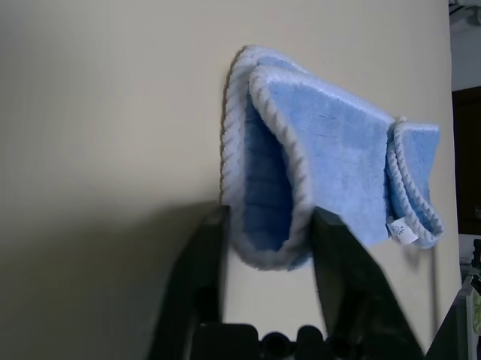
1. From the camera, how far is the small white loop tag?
approximately 0.25 meters
